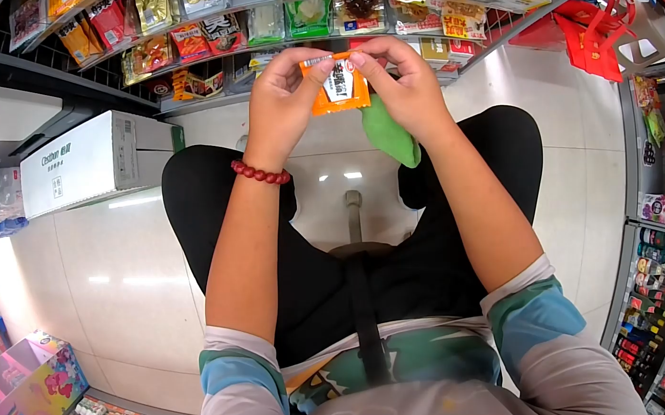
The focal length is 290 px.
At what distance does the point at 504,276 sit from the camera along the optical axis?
0.322 m

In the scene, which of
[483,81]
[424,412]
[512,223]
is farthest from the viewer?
[483,81]

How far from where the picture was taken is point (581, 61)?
52.2 cm

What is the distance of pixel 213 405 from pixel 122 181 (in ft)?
1.752

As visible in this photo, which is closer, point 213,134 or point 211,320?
point 211,320

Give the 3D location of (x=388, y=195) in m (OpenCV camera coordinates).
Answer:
(0.173, -0.038, 0.884)

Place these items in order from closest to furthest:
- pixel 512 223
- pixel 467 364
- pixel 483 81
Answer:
pixel 512 223 < pixel 467 364 < pixel 483 81

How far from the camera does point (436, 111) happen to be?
28.7 cm

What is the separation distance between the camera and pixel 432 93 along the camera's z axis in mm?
283

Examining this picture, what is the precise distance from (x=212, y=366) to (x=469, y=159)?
0.381m

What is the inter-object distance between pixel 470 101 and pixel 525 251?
75.0 cm

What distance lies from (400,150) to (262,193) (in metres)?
0.173

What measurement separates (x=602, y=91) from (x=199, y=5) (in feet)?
5.280

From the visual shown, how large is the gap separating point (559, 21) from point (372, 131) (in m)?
0.778

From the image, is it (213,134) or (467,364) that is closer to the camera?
(467,364)

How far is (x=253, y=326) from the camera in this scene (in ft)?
1.055

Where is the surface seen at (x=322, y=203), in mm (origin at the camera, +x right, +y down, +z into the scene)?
(-30, -11, 908)

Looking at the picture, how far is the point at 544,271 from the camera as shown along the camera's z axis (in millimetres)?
287

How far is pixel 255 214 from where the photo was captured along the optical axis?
0.309 metres

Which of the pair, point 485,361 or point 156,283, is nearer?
point 485,361

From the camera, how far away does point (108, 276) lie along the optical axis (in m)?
0.924

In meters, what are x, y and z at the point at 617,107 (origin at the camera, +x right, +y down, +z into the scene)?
(1.435, -0.533, 0.877)

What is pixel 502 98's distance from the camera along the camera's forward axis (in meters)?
0.869
